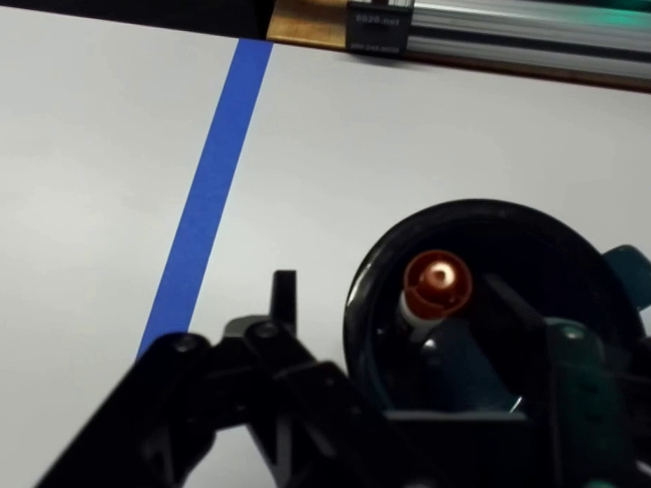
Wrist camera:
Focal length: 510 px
Camera-wise, the marker at (437, 283) or the point at (539, 113), which is closer?
the marker at (437, 283)

How far does the camera sit from the point at (101, 277)? A rough figure will do.
around 29 centimeters

For the log: distance between the marker at (437, 283) and the point at (539, 113)? A rough figure will do.
around 21 centimeters

